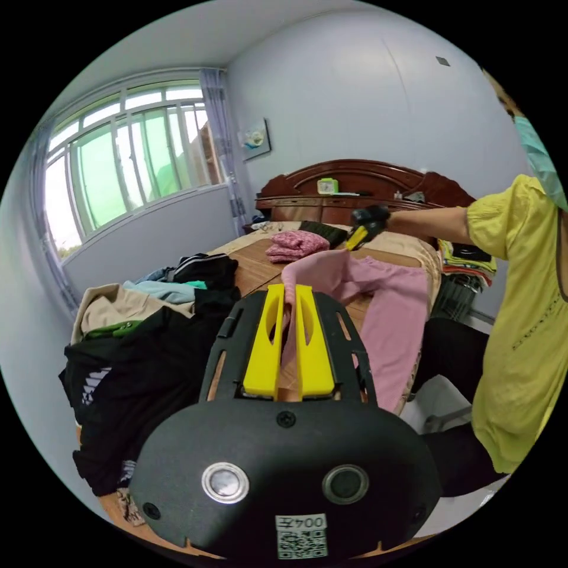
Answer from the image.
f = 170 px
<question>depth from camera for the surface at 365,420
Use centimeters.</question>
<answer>4.6 centimeters</answer>
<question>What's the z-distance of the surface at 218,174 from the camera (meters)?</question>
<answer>2.878 meters</answer>
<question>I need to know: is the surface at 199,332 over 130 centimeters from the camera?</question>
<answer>Nope</answer>
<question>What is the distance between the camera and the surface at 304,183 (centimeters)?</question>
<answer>223.8 centimeters</answer>
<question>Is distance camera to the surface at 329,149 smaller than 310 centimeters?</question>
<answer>Yep</answer>
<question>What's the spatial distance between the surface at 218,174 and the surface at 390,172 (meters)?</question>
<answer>3.231 meters</answer>
